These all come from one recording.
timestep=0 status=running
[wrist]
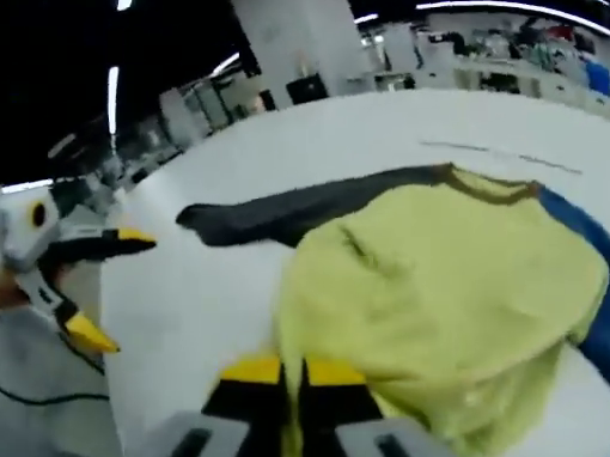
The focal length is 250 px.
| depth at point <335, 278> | 20.1cm |
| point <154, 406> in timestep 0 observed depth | 14.7cm |
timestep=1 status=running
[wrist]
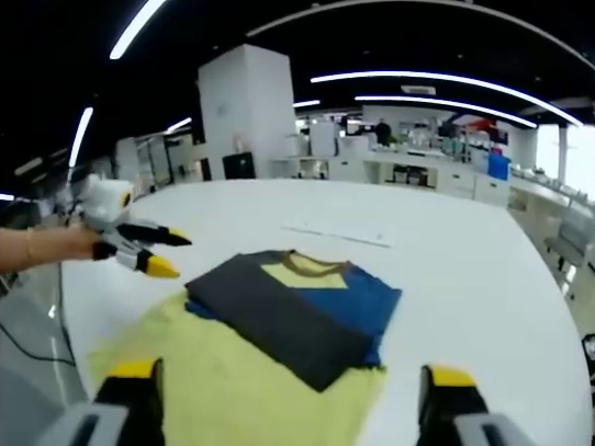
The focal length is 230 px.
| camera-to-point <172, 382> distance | 19.2cm |
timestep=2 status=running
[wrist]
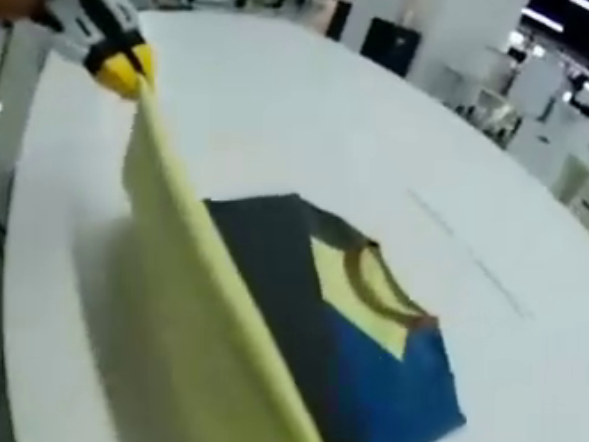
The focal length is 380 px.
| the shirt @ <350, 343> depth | 32.0cm |
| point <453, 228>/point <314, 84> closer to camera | point <453, 228> |
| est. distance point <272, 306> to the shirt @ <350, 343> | 7.9cm |
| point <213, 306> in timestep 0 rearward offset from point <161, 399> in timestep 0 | 8.0cm |
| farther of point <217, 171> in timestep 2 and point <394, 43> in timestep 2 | point <394, 43> in timestep 2 |
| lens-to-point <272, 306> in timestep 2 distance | 33.3cm |
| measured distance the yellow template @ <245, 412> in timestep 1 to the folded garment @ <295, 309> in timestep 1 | 16.5cm |
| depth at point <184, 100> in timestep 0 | 474.0cm |
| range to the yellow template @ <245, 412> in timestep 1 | 16.5cm |
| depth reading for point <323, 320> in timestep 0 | 17.0cm |
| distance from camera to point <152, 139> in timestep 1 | 498.2cm |
